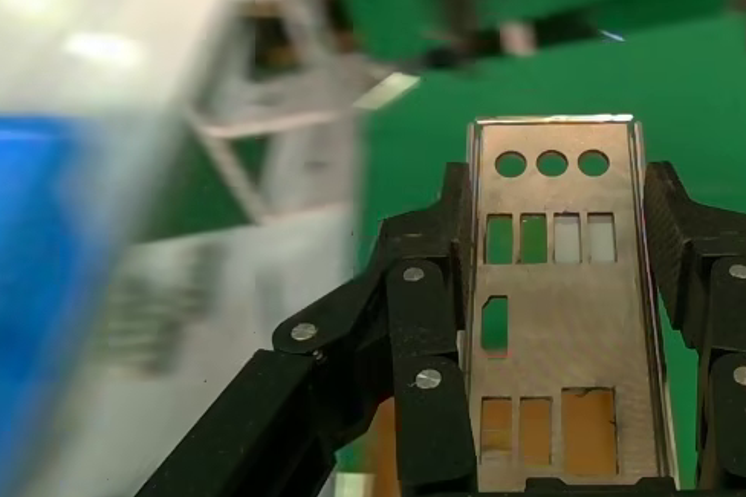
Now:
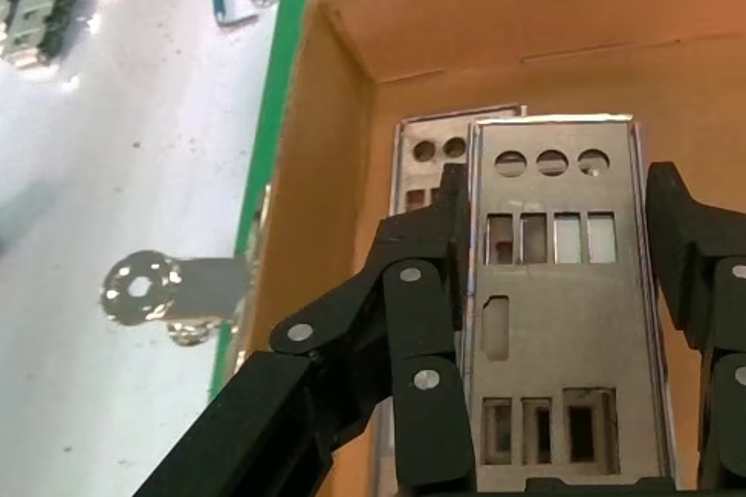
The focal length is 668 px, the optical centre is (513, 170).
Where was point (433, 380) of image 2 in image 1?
on the gripper
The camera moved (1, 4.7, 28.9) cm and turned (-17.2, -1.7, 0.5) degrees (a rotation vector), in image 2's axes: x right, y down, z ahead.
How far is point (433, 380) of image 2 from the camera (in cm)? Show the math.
Same point in image 1: it moves with the camera, so can't triangulate
Estimated depth ≈ 9.7 cm
